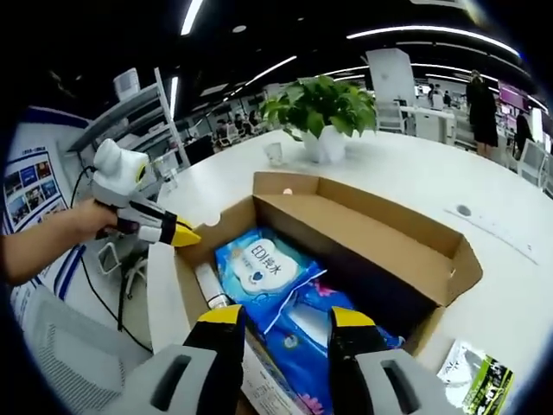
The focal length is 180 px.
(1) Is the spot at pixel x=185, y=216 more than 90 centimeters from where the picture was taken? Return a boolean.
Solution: False
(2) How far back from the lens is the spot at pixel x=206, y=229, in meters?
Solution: 0.262 meters
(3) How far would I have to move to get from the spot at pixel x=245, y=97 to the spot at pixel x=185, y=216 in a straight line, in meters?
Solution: 6.273 meters
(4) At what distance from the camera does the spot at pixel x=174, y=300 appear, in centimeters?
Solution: 26.0 centimeters
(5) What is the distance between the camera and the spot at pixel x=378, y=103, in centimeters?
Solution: 227.3 centimeters
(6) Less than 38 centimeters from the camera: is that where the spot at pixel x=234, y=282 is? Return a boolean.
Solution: True
